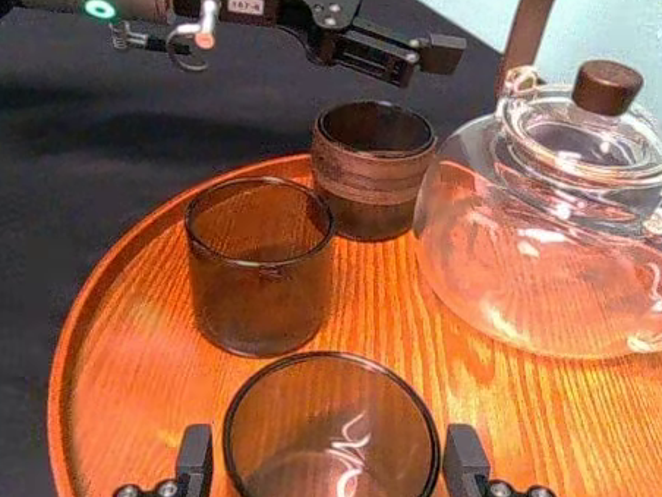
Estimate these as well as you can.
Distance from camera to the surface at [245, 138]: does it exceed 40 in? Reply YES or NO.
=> NO
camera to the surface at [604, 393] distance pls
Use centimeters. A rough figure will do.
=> 27 cm
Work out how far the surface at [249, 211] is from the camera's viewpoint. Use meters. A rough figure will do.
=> 0.29 m
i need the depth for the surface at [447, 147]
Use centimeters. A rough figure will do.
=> 30 cm
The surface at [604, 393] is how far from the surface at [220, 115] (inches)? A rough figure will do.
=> 13 in
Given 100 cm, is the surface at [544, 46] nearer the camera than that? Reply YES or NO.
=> YES
